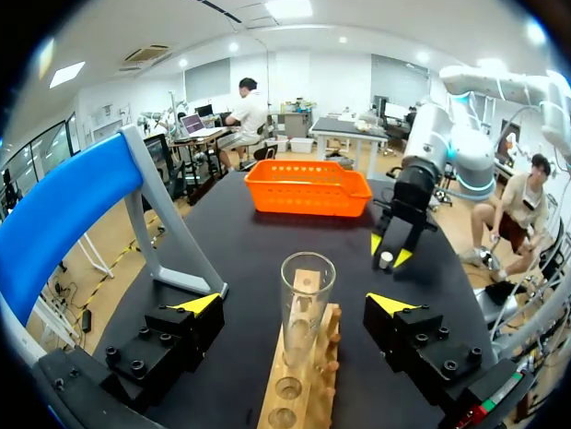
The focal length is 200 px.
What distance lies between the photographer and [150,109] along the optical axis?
3.672 meters

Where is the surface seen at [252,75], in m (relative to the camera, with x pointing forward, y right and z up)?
(4.245, -0.906, 3.758)

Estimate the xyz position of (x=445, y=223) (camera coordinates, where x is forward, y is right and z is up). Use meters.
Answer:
(1.626, 1.755, -0.075)

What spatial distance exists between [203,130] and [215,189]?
71.24 inches

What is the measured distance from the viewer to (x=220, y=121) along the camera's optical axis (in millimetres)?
3949

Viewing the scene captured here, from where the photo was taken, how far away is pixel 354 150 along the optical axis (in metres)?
3.680

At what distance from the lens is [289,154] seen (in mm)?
3411

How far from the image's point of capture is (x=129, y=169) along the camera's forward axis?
0.518 feet

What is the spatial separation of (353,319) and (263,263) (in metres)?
0.183

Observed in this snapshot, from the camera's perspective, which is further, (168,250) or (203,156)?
(203,156)

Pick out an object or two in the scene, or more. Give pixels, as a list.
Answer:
- wooden rack (300, 400)
- test tube (308, 303)

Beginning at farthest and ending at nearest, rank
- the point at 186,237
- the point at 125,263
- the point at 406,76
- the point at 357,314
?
the point at 406,76, the point at 125,263, the point at 357,314, the point at 186,237

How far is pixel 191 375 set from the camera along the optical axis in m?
0.170

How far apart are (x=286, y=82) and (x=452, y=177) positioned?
13.721 ft

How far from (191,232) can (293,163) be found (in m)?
0.326

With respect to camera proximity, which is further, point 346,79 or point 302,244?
point 346,79

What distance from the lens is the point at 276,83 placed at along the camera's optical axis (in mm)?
4274

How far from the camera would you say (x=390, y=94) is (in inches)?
153.24
